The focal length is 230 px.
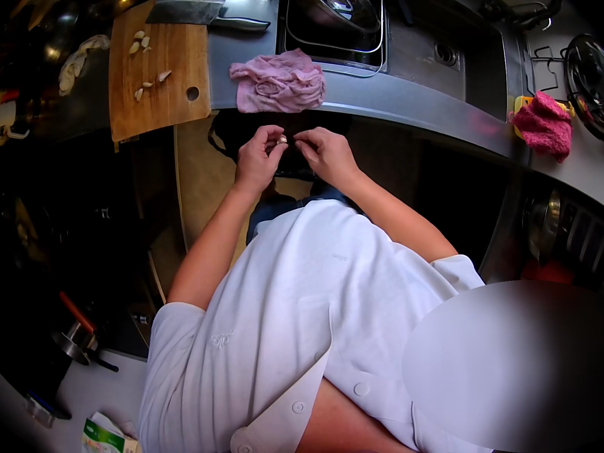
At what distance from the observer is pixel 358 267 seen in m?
0.247

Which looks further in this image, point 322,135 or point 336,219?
point 322,135

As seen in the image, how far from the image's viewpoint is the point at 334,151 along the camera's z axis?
38.3 cm

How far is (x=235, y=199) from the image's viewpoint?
39.1 cm

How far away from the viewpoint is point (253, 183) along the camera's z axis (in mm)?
399

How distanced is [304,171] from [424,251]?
0.338 m

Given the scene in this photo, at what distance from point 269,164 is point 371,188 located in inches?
7.38

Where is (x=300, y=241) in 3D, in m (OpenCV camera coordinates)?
(-0.002, 0.019, 0.285)

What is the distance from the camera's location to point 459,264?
0.283 metres

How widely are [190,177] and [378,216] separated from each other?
1141mm

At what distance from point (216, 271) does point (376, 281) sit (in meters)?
0.254

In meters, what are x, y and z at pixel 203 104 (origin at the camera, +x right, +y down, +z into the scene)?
(-0.189, -0.238, 0.378)

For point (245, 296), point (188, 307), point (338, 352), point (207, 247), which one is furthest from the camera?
point (207, 247)

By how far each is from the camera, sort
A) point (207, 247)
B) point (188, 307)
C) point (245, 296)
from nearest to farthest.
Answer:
1. point (245, 296)
2. point (188, 307)
3. point (207, 247)

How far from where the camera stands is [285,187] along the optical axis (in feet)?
4.318

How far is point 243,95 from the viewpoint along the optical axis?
39.4 centimetres

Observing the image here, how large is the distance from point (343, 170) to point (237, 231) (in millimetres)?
215

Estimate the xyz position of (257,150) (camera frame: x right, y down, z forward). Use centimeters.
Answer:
(-7.6, -13.3, 38.6)

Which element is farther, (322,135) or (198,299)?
(322,135)

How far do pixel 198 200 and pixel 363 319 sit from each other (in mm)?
1295

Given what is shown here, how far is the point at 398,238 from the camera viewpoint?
38.4cm

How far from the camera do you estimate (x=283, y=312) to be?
8.21 inches

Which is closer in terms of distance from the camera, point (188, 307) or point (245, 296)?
point (245, 296)
